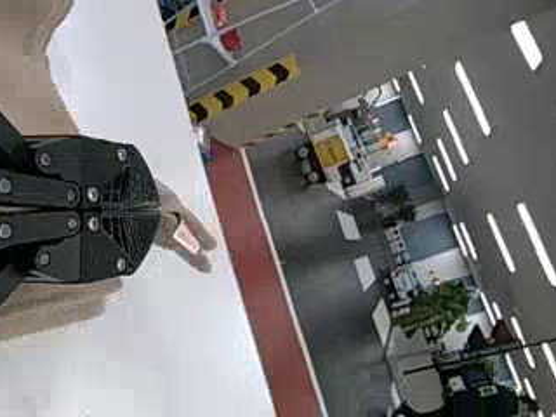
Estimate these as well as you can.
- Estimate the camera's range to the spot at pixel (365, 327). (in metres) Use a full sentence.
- Looking through the camera, the spot at pixel (365, 327) is about 5.558 metres away.
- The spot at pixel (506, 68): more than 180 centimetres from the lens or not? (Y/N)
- Y.
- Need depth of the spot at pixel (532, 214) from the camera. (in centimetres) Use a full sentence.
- The camera sees the spot at pixel (532, 214) at a depth of 520.9 centimetres.
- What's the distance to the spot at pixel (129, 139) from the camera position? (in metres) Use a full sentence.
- In this image, the depth of the spot at pixel (129, 139) is roughly 0.431 metres.
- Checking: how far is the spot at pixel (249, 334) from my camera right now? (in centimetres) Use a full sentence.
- In this image, the depth of the spot at pixel (249, 334) is roughly 51.5 centimetres.
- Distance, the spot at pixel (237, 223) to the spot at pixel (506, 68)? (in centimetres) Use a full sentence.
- The estimated distance from the spot at pixel (506, 68) to the spot at pixel (237, 223) is 365.6 centimetres.
